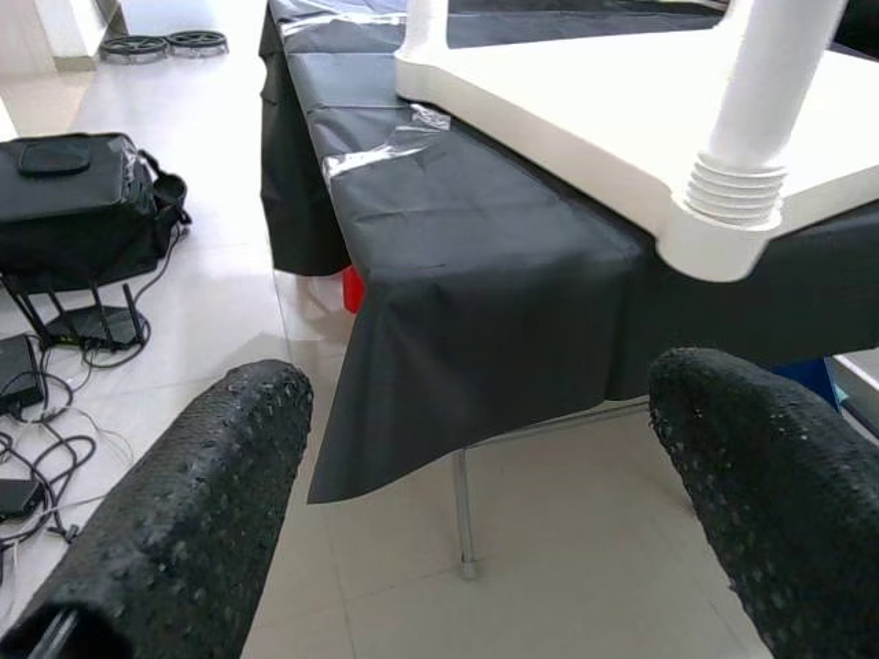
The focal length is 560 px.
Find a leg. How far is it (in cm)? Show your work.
Location: (769, 103)
Endpoints: (724, 91), (797, 116)
Size in pixels = √((797 - 724)² + (116 - 91)²) = 77 px
Actual size ≈ 3.5 cm
Depth = focal length · actual size / size in pixels = 560 · 3.5 / 77 = 25.5 cm
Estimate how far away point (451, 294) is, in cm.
29.0
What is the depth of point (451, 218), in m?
0.341
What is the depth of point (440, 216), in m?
0.343
